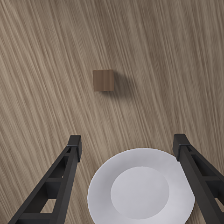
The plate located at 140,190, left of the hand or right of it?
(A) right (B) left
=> (A)
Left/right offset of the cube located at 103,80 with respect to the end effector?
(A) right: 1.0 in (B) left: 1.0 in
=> (B)
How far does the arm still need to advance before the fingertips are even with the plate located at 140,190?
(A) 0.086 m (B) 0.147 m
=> (B)
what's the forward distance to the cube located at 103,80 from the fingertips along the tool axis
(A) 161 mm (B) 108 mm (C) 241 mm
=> (A)
